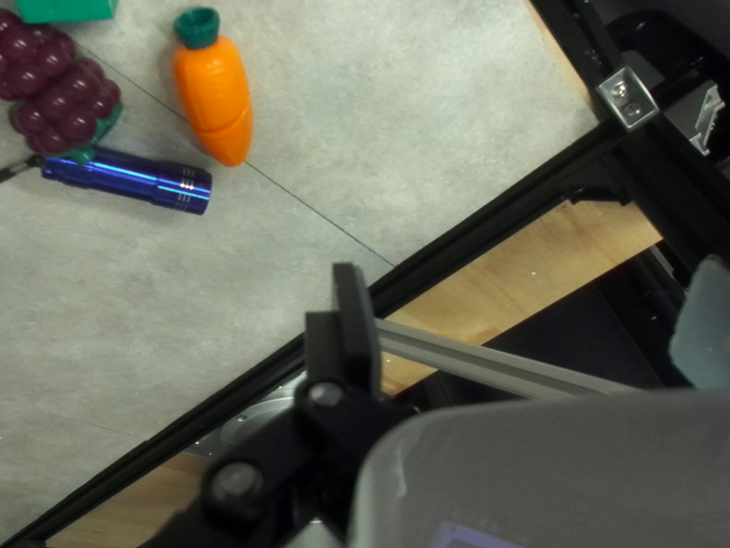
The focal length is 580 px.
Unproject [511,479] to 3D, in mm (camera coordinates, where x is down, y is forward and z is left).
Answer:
(25, 73, -18)

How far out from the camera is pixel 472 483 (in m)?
0.073

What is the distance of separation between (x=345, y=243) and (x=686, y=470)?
332 mm

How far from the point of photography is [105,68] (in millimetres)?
274

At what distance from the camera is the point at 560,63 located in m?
0.332

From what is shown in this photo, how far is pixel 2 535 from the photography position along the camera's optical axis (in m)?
0.629

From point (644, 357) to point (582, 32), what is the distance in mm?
377

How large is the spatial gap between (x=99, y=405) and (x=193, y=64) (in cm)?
34.2

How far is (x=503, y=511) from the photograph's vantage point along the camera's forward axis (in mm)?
70

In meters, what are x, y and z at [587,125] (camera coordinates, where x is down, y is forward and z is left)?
(-0.091, 0.368, -0.135)

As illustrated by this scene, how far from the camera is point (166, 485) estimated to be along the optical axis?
61.0cm

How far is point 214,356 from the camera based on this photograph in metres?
0.465

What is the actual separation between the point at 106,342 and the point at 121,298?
5.3cm

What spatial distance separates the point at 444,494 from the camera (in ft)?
0.237

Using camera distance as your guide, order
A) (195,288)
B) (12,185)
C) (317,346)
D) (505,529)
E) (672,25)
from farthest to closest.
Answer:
(195,288) → (672,25) → (12,185) → (317,346) → (505,529)

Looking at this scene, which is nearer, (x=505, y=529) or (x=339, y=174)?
(x=505, y=529)

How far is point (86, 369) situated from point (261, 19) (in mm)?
312

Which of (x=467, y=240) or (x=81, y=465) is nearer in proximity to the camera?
(x=467, y=240)

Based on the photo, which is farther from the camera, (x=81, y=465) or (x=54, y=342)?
(x=81, y=465)

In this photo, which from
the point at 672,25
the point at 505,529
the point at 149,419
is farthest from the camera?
the point at 149,419

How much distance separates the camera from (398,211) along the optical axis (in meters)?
0.388

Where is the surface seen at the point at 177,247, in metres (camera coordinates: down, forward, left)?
(-0.017, 0.370, 0.122)

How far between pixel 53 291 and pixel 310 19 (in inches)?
9.74
